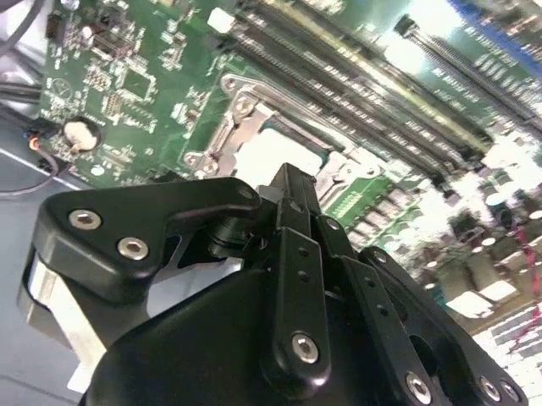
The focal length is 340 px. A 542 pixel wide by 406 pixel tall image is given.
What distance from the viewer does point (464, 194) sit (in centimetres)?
20.0

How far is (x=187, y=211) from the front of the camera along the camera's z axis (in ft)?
0.30

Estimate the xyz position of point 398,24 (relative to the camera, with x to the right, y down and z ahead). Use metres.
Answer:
(0.059, -0.081, 0.153)

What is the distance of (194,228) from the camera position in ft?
0.33

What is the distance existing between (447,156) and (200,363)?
0.17 meters

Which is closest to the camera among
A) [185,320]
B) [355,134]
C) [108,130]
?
[185,320]

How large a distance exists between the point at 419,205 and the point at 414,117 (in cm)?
6.0

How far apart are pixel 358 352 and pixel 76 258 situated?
0.07 metres

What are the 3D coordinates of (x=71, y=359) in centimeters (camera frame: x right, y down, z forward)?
(-9.8, 7.9, 16.4)

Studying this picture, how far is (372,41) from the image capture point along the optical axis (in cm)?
15.9

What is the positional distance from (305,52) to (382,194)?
0.10 metres

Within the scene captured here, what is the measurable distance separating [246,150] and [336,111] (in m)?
0.06

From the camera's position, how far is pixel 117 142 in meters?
0.21

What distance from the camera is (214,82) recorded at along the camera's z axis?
0.597 feet

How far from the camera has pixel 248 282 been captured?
84mm

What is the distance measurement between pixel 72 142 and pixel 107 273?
7.07 inches

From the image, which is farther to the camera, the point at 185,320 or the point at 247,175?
the point at 247,175

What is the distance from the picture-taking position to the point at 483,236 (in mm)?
205

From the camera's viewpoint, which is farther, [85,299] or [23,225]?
[23,225]

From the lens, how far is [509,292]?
202 millimetres

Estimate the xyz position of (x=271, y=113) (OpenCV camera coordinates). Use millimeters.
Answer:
(1, -47, 182)

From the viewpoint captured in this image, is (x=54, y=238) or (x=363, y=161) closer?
(x=54, y=238)

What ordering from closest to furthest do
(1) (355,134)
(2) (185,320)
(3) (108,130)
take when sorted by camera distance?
(2) (185,320), (1) (355,134), (3) (108,130)
